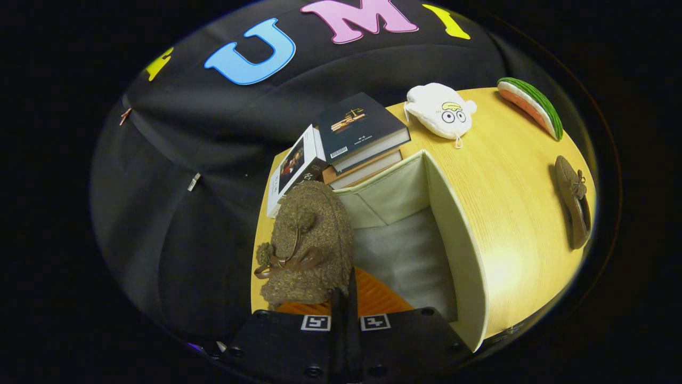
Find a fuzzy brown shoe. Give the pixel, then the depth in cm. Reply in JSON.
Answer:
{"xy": [306, 240], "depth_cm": 13.1}

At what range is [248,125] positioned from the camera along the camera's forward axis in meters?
0.592

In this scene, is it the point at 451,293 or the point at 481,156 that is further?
the point at 481,156

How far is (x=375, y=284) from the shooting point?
106 mm

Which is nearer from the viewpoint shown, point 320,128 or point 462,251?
point 462,251

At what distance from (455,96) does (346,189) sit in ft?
1.298

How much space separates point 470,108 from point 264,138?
0.770 meters

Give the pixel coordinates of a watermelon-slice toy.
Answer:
[533, 104]

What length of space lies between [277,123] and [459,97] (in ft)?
2.156

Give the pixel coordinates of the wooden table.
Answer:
(511,176)

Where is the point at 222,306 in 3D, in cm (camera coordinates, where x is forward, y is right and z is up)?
(49.9, -57.5, -58.1)

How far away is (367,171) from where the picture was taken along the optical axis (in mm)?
352

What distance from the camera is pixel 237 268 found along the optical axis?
0.684m

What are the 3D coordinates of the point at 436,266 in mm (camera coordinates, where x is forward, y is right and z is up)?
(243, 152, -131)

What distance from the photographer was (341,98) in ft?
1.882

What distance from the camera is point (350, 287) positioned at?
0.103 m

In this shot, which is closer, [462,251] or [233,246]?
[462,251]

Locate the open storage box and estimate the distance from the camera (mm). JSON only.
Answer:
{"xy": [459, 240], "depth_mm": 149}

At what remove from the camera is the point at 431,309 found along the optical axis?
6.1cm

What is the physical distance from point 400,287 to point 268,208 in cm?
44.9

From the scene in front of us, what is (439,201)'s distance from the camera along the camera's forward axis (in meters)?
0.202
